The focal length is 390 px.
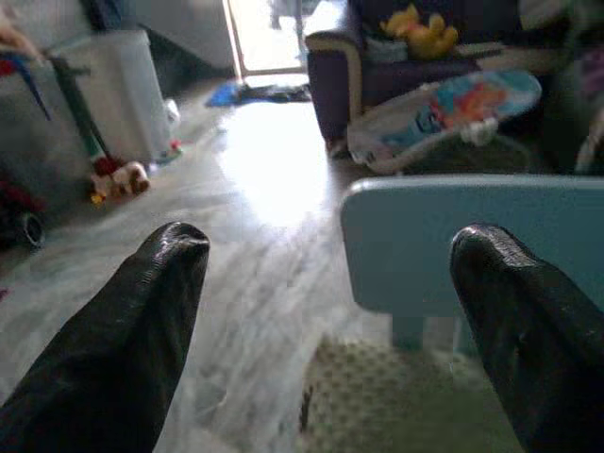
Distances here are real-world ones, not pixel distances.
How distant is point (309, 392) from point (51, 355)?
1.623 feet

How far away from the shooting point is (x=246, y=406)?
905 millimetres

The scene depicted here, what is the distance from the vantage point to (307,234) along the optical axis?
1.350m

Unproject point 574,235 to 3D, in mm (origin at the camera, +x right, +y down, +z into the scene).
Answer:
(295, 10, 428)

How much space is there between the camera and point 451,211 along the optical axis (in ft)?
1.432

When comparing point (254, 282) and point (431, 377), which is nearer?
point (431, 377)

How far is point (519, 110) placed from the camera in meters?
1.253

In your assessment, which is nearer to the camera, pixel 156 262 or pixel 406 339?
pixel 156 262

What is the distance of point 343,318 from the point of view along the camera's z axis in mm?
1067

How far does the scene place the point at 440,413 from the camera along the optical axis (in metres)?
0.451

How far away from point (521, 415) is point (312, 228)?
4.253 ft

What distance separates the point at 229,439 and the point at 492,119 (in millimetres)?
1218

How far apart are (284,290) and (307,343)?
201mm

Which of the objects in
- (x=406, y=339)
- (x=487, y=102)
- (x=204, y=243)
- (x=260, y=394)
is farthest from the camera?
(x=487, y=102)

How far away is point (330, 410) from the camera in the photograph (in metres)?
0.473

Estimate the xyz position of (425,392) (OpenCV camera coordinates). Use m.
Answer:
(0.144, 0.202, 0.472)

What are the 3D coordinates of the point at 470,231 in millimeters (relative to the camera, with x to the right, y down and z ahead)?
(40, 1, 96)

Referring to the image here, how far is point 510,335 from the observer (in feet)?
0.247

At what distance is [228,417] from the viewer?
89.0 centimetres

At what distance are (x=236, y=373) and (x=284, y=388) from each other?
132 millimetres

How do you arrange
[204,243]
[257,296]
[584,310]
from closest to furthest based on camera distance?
[584,310] → [204,243] → [257,296]

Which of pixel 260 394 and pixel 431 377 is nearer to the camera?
pixel 431 377

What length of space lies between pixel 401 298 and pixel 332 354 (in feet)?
0.402
